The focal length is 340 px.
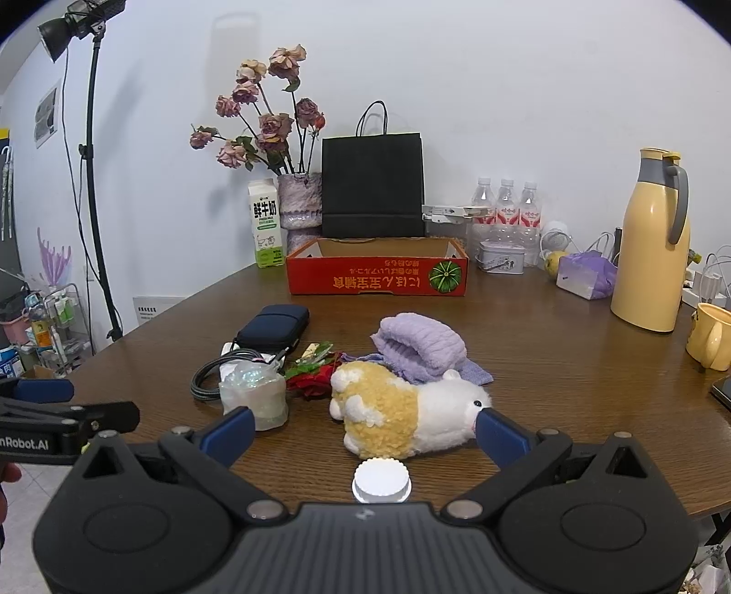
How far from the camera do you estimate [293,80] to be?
567 mm

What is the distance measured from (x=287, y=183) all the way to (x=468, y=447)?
0.77 m

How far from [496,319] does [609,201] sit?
2.012ft

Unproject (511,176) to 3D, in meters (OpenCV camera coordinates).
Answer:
(0.378, -0.401, 0.764)

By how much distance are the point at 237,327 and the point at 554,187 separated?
0.83 m

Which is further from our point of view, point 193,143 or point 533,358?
point 193,143

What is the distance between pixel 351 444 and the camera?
239 millimetres

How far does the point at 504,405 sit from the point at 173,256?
1244 mm

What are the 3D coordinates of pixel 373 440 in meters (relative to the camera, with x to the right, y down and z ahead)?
(0.005, 0.075, 0.225)

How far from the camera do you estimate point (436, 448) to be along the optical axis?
0.776 feet

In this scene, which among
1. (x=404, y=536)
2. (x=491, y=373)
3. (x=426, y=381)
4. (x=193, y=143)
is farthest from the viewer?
(x=193, y=143)

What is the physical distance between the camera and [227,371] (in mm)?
362

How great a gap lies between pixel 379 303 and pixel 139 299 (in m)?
1.24

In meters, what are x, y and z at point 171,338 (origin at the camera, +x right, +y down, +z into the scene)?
(-0.306, 0.013, 0.474)

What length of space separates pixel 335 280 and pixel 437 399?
404 mm

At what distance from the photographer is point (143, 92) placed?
871mm

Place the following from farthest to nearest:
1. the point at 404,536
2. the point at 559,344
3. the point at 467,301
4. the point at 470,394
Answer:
the point at 467,301, the point at 559,344, the point at 470,394, the point at 404,536

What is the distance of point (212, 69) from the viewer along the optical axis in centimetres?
80.1

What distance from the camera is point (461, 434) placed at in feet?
0.78

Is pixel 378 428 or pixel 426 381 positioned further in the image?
pixel 426 381

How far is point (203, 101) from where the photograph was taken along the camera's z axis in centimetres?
85.6

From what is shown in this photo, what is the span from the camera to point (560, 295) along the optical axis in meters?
0.59

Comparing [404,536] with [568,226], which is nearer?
[404,536]
